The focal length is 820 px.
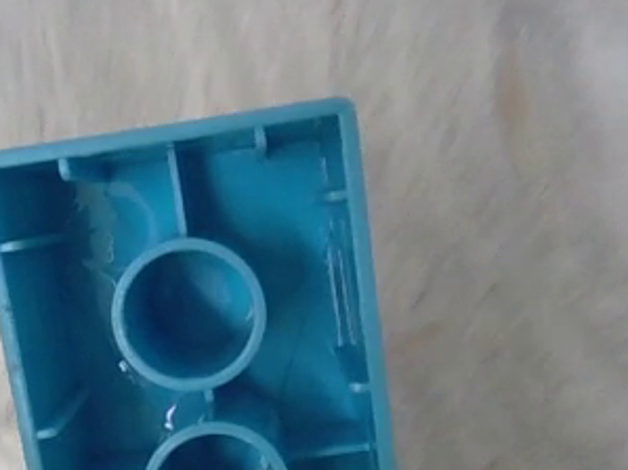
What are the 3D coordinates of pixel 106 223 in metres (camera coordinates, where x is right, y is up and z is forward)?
(-0.020, 0.001, 0.079)

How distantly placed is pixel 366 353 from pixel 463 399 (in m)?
0.09

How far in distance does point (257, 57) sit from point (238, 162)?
0.313ft

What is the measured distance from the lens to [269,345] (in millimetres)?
78

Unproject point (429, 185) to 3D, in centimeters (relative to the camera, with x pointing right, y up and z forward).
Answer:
(2.2, 0.9, 16.6)

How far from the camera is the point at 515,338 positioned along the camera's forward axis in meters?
0.16

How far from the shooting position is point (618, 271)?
16.3 centimetres

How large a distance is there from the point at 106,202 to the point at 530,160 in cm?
10.8

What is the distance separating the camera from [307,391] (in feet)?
0.26

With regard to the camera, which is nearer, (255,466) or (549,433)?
(255,466)

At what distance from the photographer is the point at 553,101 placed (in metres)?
0.17

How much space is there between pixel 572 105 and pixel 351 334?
0.364 feet

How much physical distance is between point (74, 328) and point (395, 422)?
93 mm

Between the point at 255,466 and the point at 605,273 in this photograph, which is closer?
the point at 255,466

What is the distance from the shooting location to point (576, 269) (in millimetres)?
163

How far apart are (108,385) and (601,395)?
11.1cm

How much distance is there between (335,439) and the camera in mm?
74

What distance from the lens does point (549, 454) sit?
156mm

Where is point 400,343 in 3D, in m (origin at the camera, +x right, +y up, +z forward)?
(0.016, -0.021, 0.160)

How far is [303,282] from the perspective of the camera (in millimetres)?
79
